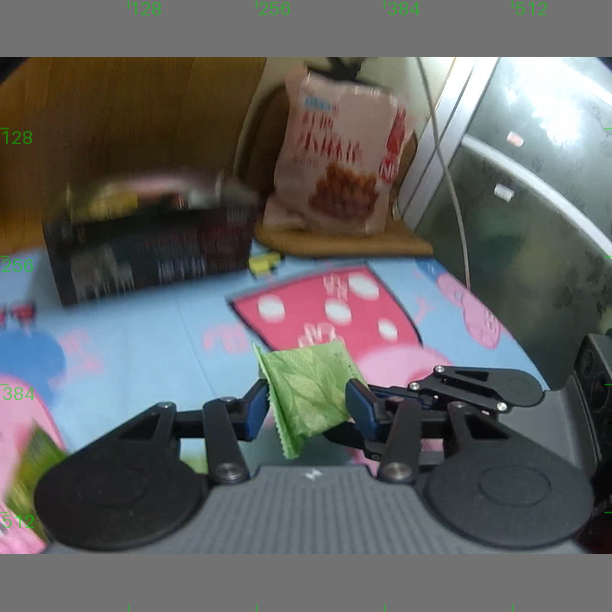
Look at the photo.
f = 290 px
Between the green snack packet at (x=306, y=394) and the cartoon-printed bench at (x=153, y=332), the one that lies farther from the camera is the cartoon-printed bench.
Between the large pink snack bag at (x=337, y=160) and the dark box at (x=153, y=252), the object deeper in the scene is the large pink snack bag.
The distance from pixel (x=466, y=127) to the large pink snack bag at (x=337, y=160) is 13.5 inches.
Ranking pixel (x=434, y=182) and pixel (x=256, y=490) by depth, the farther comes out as pixel (x=434, y=182).
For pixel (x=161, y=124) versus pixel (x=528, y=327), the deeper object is pixel (x=528, y=327).
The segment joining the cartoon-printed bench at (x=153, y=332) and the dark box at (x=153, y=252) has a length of 2.8 inches.
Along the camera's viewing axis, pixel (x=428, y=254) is 18.6 inches out.
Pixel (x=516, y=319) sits 18.8 inches from the camera.
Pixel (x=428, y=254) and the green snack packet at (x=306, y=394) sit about 16.4 inches from each other.
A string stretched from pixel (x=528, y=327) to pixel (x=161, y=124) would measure 27.7 inches.
